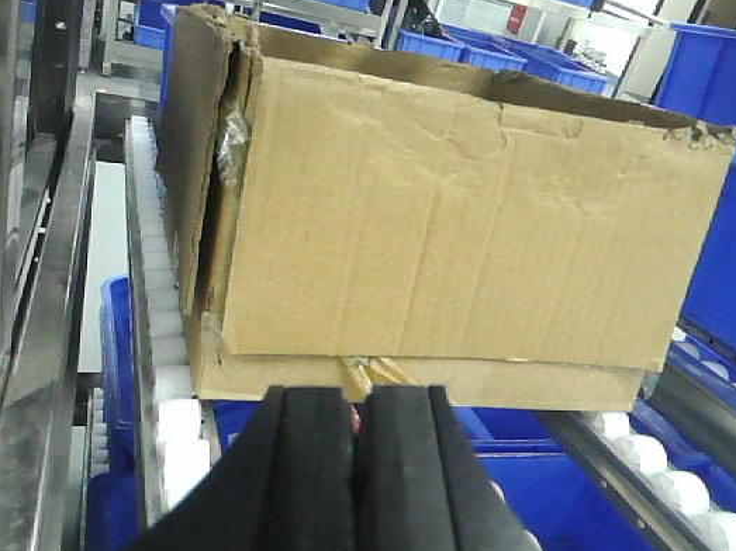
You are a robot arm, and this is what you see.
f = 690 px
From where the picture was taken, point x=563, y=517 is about 1024 mm away.
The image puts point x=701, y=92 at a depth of 974 mm.
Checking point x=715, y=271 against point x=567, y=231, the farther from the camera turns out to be point x=715, y=271.
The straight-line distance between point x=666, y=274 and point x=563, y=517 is 682 mm.
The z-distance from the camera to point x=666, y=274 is 440 mm.
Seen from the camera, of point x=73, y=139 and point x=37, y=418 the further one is point x=73, y=139.
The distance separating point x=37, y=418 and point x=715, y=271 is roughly 637 mm.
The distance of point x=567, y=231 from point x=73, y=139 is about 591 mm.
